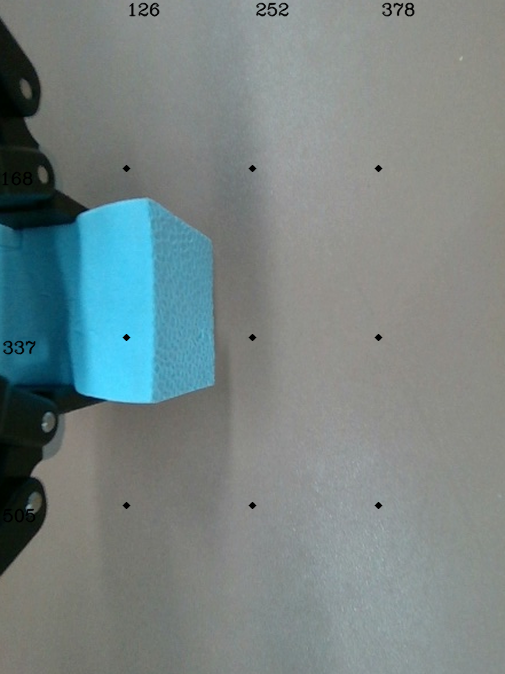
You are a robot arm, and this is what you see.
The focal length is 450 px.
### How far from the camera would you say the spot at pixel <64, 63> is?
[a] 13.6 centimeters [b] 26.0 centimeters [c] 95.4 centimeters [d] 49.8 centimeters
b

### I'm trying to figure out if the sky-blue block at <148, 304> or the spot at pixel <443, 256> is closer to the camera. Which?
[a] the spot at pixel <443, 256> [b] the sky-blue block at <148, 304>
b

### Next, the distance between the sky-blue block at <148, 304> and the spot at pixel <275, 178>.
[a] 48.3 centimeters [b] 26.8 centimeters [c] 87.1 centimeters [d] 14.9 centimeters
d

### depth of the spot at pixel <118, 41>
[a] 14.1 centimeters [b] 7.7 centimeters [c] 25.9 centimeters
c

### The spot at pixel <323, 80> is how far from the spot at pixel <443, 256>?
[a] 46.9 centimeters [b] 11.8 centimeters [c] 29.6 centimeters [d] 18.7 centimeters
b

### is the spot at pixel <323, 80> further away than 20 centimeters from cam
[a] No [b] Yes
b

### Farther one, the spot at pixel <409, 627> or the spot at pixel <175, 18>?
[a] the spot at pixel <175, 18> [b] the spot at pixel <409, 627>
a

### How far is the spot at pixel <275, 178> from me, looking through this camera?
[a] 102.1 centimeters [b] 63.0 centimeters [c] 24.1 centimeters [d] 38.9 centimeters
c

